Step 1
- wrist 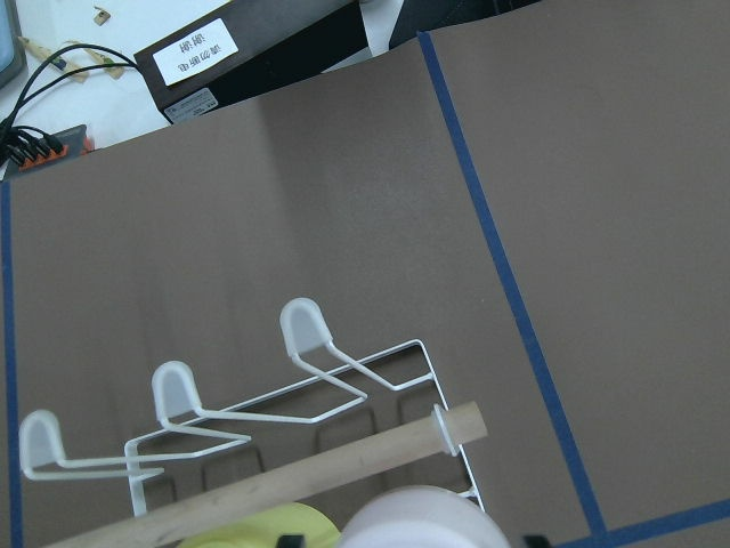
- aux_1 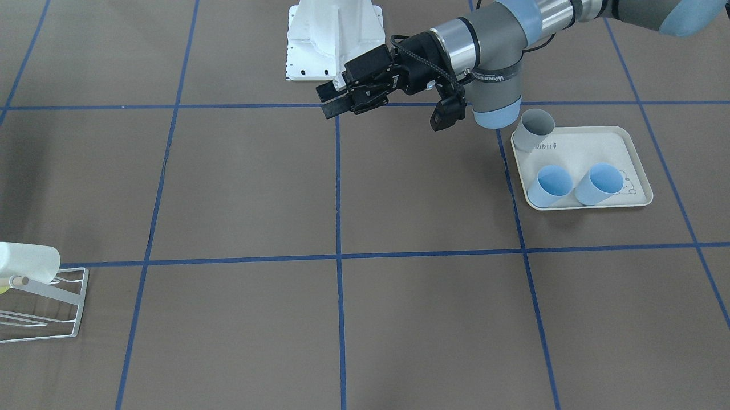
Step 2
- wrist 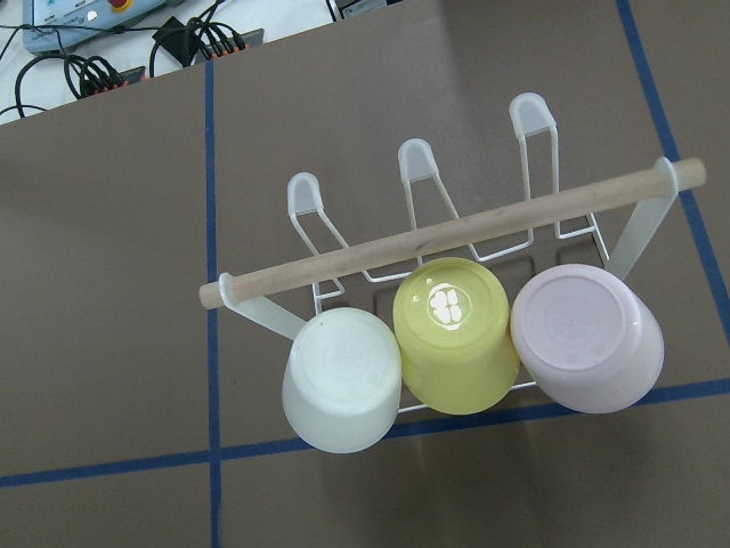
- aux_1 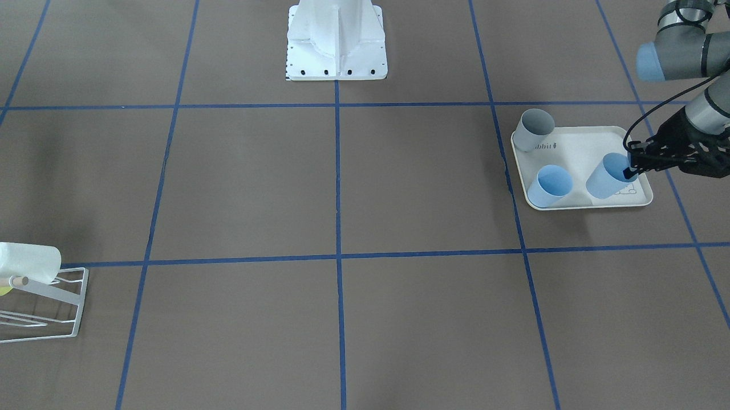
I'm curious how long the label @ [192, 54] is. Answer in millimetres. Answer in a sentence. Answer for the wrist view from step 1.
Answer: The span of the label @ [192, 54] along its longest direction is 80mm.
